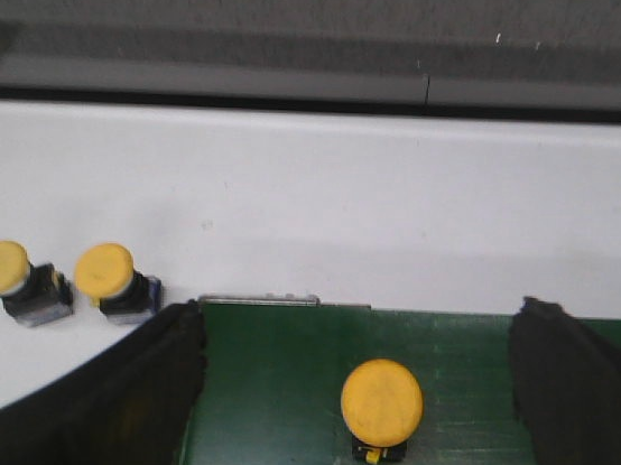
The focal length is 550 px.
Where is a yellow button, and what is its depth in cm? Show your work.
Pixel: (382, 398)
Endpoints: (381, 359), (381, 446)
Size in the image = 446 − 359 = 87 px
Real size ≈ 4.2 cm
Depth = focal length × real size / size in the image = 550 × 4.2 / 87 = 26.6 cm
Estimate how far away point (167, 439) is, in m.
0.10
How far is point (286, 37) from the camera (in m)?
0.43
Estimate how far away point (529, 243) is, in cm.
44.7
